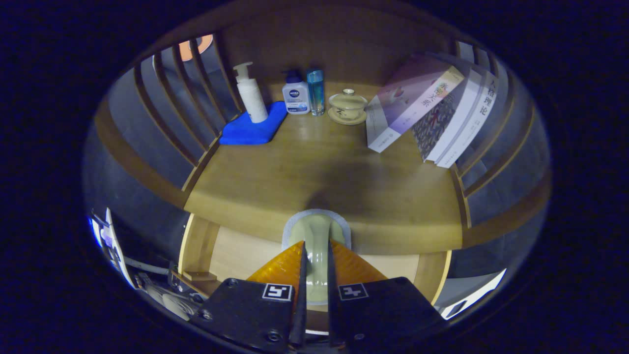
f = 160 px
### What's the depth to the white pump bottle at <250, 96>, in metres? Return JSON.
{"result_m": 0.275}

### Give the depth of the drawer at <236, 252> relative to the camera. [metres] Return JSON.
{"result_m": 0.288}

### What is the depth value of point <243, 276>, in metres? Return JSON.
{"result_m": 0.256}

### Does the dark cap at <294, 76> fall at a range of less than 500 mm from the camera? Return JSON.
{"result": true}

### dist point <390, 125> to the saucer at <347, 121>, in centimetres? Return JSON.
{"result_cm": 11.8}

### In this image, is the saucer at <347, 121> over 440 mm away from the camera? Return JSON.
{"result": false}

